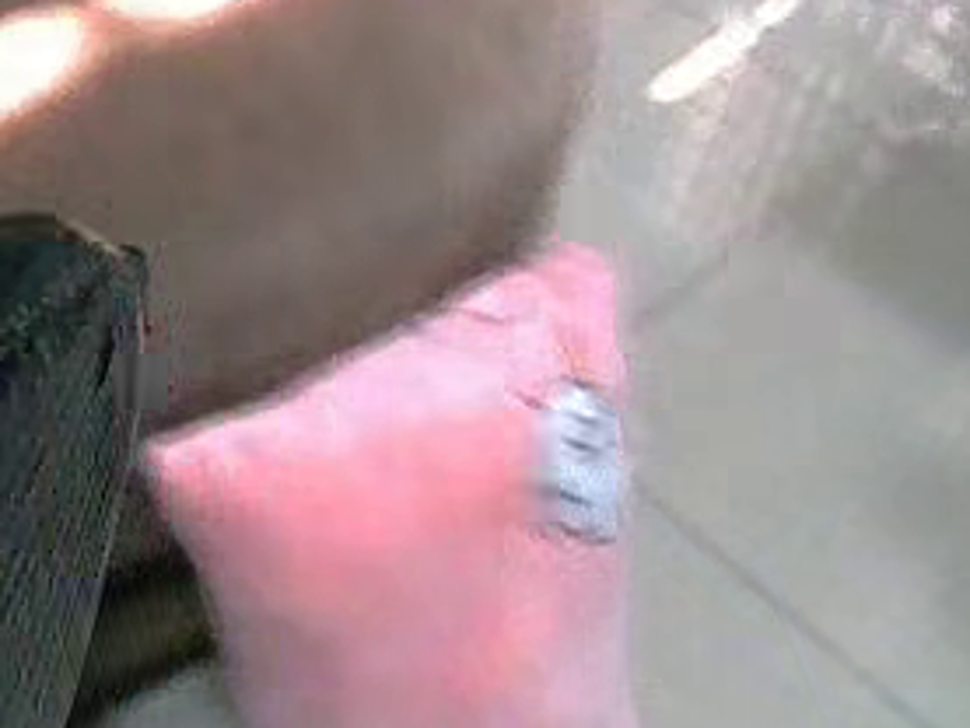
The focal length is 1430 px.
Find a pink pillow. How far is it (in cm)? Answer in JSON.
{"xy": [435, 694], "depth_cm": 65.2}
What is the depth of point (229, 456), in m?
0.592
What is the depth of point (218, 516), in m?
0.586
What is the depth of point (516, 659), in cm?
67.0
